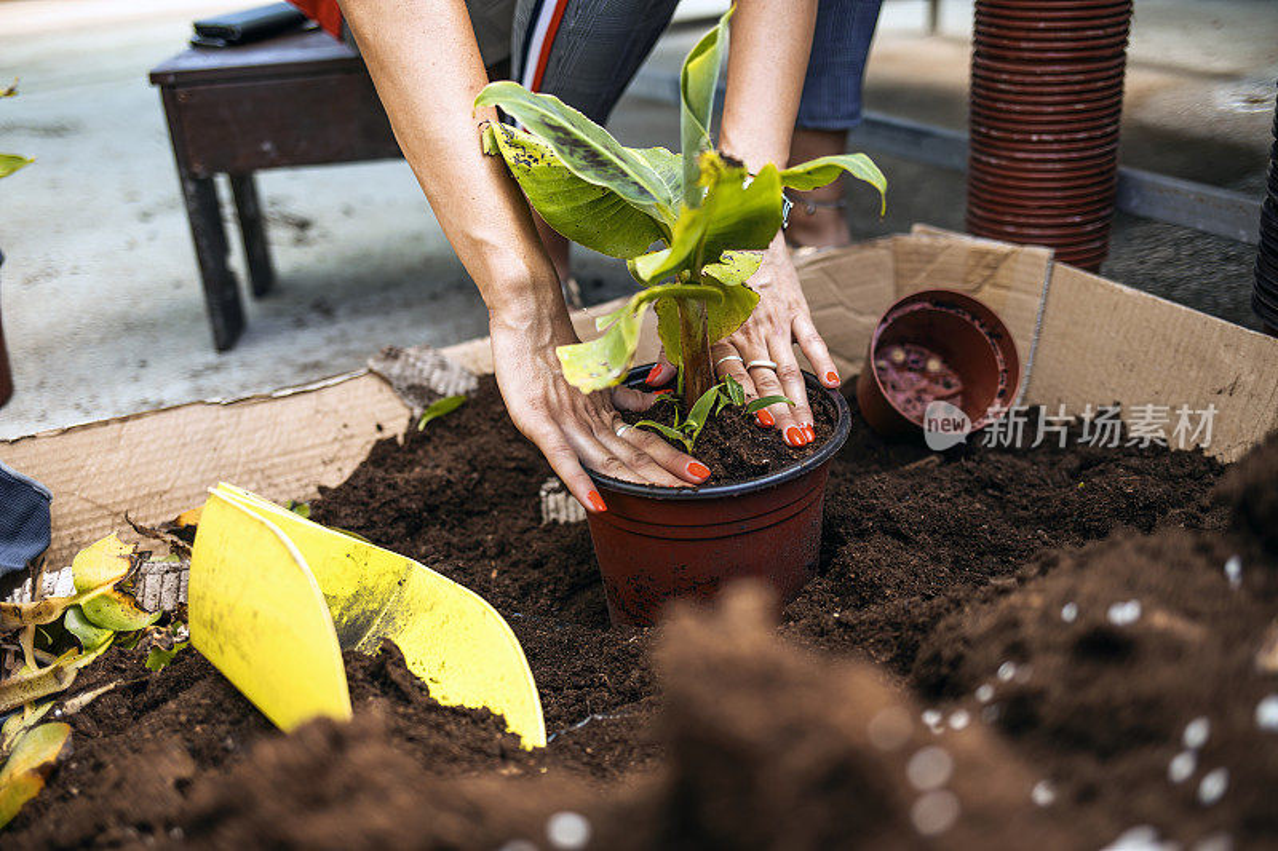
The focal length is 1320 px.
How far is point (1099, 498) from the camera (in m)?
0.989
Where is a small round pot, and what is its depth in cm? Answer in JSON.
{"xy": [711, 530], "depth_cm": 86.0}
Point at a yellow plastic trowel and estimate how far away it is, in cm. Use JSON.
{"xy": [334, 609], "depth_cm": 85.4}
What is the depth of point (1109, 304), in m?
1.130
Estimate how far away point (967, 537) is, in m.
0.974
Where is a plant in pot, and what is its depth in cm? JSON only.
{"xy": [687, 326], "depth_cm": 87.2}
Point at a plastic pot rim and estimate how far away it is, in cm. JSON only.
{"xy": [740, 486], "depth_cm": 83.1}
